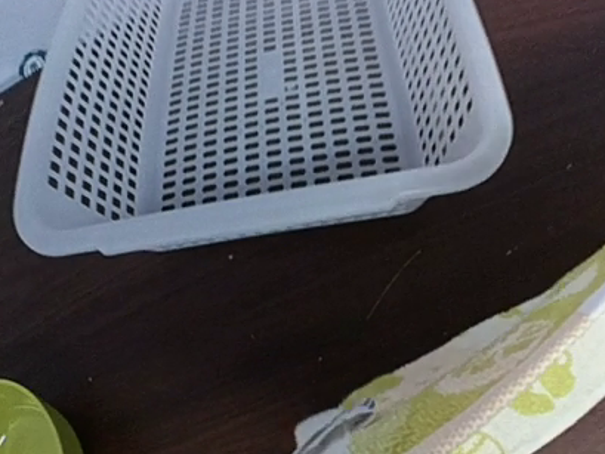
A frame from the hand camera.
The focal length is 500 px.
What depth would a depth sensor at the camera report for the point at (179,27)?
42.5cm
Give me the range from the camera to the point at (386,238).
31.4cm
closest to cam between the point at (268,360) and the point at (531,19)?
The point at (268,360)
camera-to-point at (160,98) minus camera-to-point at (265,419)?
10.4cm
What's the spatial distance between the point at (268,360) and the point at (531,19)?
34.7cm
